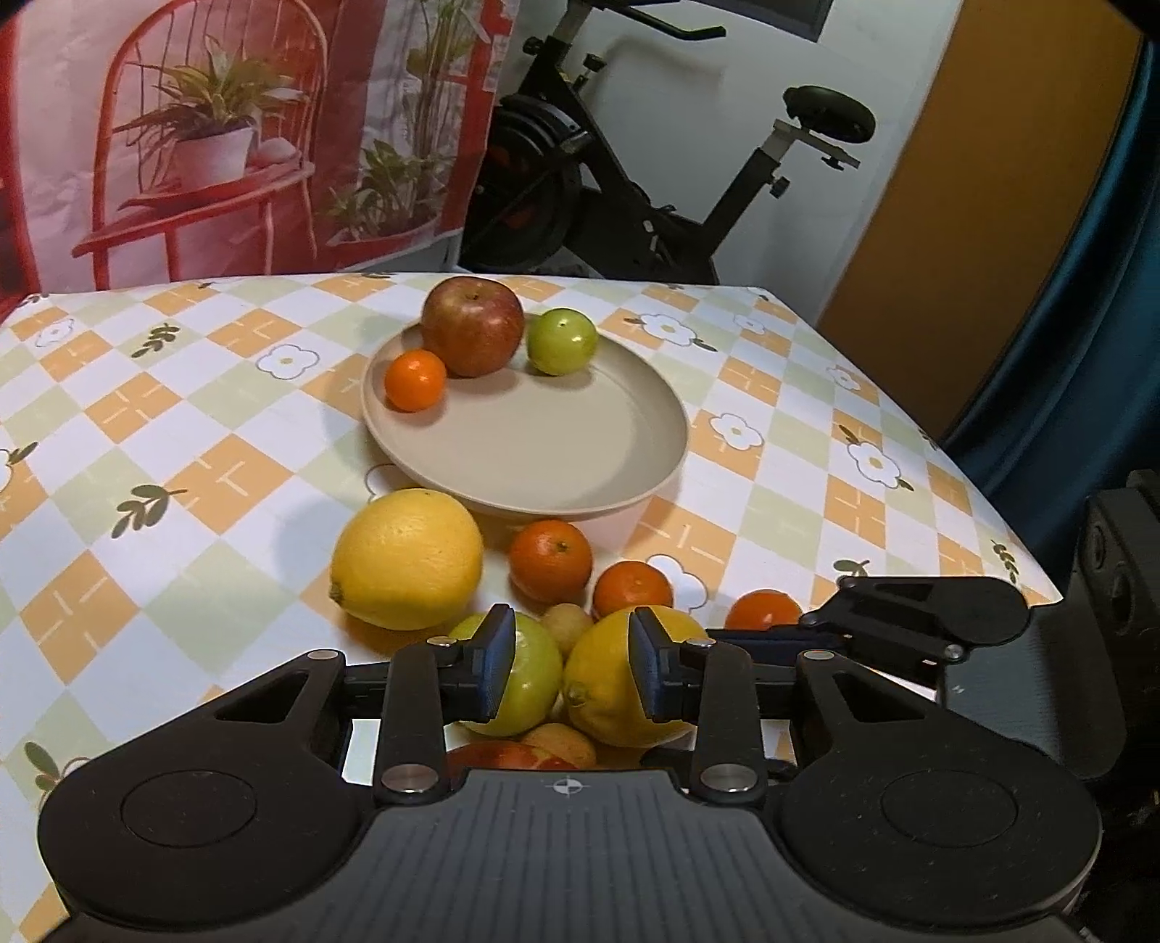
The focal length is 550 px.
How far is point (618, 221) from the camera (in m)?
1.209
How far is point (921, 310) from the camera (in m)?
0.735
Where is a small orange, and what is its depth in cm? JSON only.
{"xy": [417, 374], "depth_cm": 29.4}
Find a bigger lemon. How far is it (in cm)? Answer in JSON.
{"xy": [408, 558], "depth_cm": 19.3}
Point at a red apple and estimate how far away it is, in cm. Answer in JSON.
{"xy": [473, 319], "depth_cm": 31.0}
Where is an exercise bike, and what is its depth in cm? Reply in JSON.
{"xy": [533, 204], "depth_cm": 125.6}
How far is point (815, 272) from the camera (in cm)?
130.2
